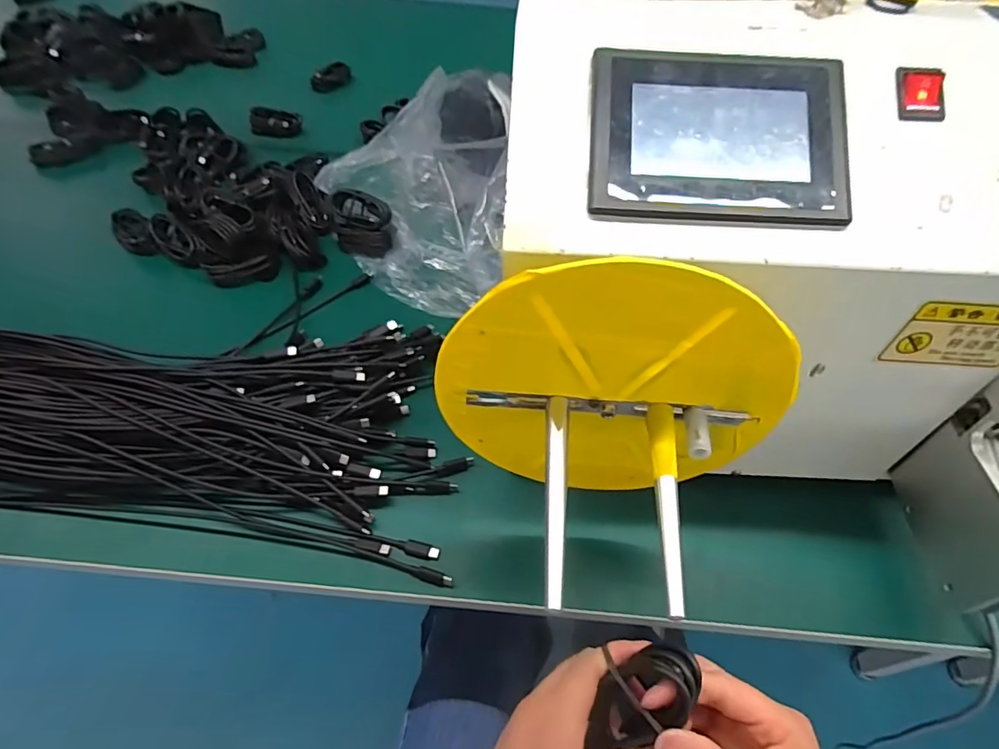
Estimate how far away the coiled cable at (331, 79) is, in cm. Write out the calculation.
Endpoints: (311, 87), (351, 68)
Actual span ~ 7.4 cm
Span in pixels = sqrt((351 - 311)**2 + (87 - 68)**2) = 44 px
Focal length ~ 510 px
Distance from the camera = focal length * actual span / span in pixels = 510 * 7.4 / 44 = 85.8 cm
